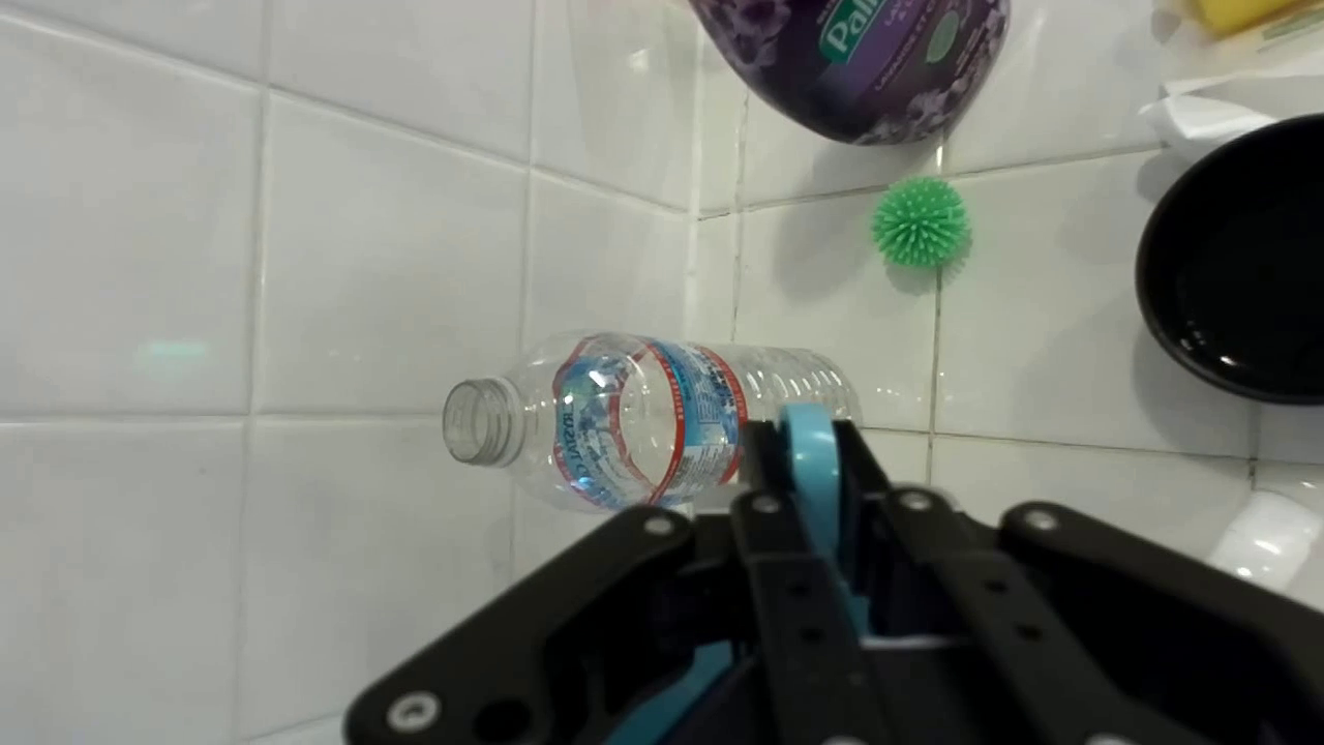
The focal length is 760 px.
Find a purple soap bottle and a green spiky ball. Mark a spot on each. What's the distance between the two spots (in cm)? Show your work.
Purple soap bottle: at (866, 65), depth ≈ 27.7 cm
Green spiky ball: at (922, 220), depth ≈ 31.0 cm
Offset across the image ≈ 5.9 cm
Depth offset = 31.0 − 27.7 = 3.3 cm
Total distance = √(offset across the image² + depth offset²) = √(5.9² + 3.3²) = 6.8 cm
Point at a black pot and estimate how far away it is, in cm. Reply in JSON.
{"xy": [1229, 262], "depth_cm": 25.0}
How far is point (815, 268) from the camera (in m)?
0.376
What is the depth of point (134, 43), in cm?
23.1
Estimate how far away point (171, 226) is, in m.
0.241
